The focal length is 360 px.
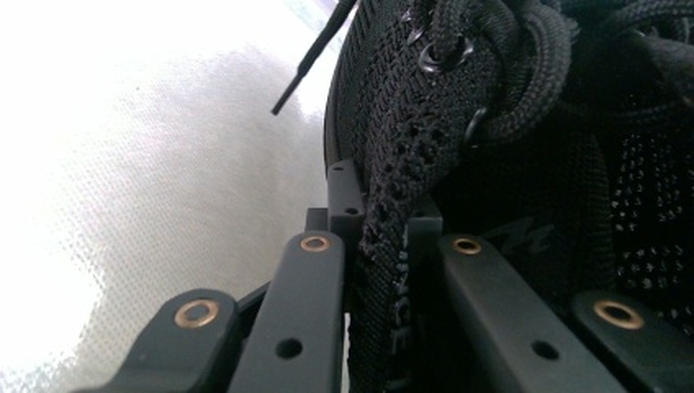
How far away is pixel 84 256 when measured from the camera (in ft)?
0.813

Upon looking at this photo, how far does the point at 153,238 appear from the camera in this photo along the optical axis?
0.291 meters

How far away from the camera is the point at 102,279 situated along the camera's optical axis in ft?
0.824

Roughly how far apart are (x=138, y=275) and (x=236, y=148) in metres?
0.180

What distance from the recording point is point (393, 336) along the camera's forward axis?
0.082 meters

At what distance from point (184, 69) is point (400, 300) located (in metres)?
0.392

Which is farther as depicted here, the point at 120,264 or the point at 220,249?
the point at 220,249

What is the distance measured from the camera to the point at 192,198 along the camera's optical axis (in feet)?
1.095

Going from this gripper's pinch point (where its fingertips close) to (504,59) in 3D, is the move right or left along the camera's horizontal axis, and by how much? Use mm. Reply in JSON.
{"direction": "right", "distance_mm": 27}

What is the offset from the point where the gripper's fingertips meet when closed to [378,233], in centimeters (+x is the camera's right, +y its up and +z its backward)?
(-0.2, -0.7, 2.8)

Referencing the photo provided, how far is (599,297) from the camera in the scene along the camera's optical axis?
64 mm

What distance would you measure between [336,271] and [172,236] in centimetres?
27.6

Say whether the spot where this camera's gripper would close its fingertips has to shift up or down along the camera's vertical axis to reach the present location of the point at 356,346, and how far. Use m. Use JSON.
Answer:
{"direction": "down", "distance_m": 0.033}

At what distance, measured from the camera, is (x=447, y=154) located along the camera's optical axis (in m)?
0.084

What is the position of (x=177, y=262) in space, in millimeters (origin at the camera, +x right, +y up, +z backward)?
(-144, -56, -300)

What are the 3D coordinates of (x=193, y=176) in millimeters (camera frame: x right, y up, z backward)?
(-149, 20, -344)

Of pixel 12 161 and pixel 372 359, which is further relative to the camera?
pixel 12 161

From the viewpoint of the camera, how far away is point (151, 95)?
339 mm

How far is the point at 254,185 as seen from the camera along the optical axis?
1.324 feet

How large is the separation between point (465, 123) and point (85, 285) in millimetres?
273

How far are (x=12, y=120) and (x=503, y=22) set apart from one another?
0.313m

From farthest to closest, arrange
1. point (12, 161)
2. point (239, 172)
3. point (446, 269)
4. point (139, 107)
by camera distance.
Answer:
point (239, 172) → point (139, 107) → point (12, 161) → point (446, 269)

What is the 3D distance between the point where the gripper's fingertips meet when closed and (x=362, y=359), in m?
0.047

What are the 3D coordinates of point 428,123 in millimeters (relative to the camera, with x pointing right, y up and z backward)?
(19, 17, -84)

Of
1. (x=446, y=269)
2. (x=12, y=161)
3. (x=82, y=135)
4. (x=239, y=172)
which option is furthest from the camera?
(x=239, y=172)

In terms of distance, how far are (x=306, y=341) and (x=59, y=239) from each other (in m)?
0.265
